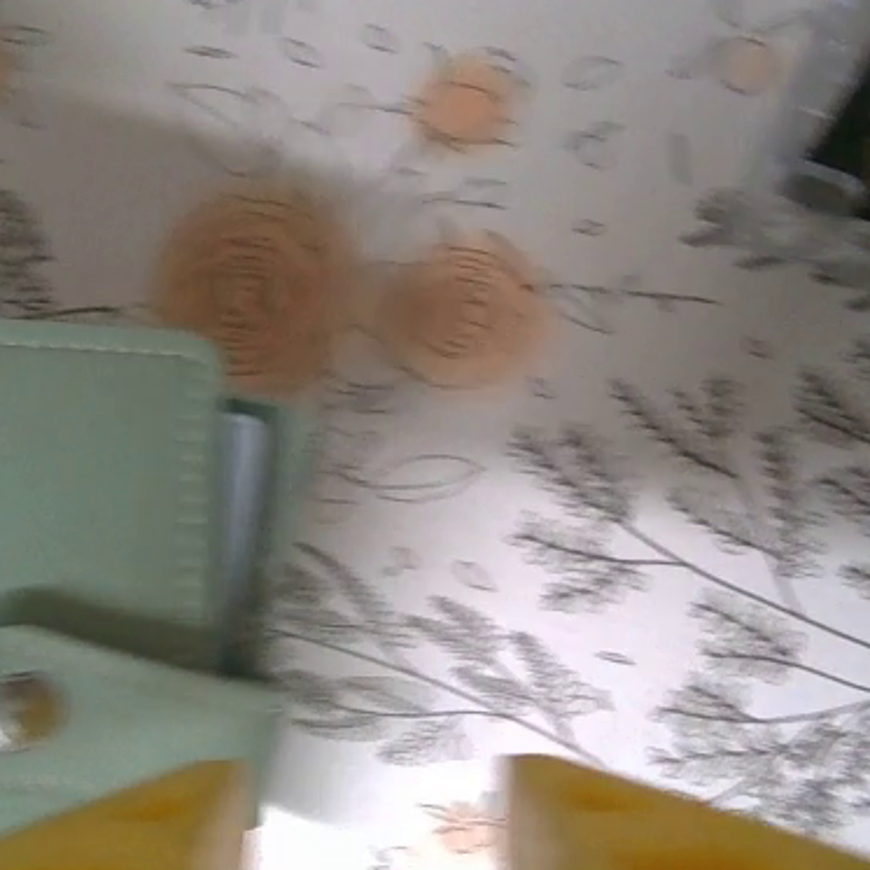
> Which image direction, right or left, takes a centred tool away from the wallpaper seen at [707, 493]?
left
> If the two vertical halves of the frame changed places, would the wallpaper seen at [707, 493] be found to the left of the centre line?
yes
